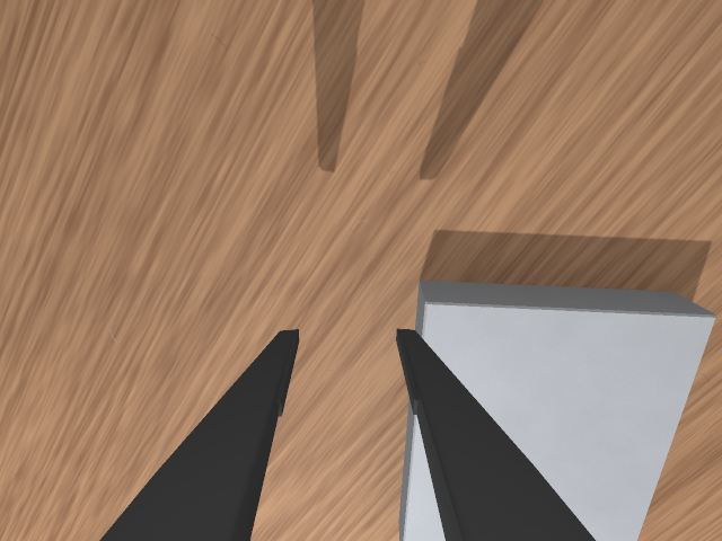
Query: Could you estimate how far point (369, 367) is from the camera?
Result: 198 millimetres
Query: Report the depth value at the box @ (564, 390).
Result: 167 millimetres
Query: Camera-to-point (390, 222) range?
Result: 174 millimetres
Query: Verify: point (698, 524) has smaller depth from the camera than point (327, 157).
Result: nope
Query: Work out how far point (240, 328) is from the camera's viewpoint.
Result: 193 millimetres
